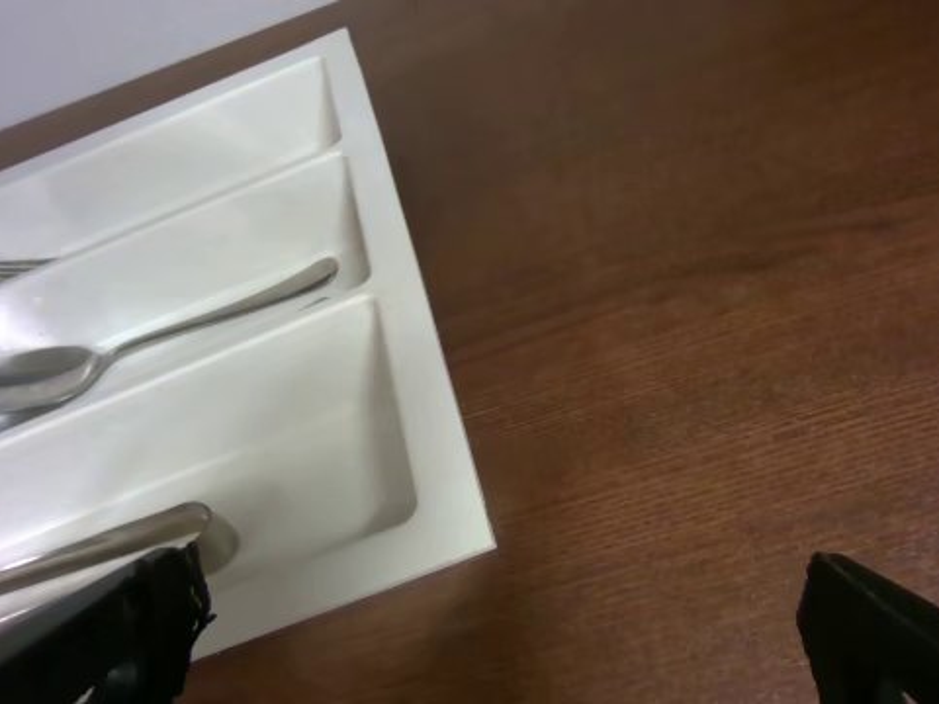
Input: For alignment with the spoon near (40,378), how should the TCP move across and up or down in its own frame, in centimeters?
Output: The alignment correction needed for the spoon near (40,378) in gripper coordinates is 22.3 cm to the left and 6.9 cm down.
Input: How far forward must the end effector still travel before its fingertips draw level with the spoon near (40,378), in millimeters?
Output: The along-axis distance from the fingertips to the spoon near (40,378) works out to 201 mm.
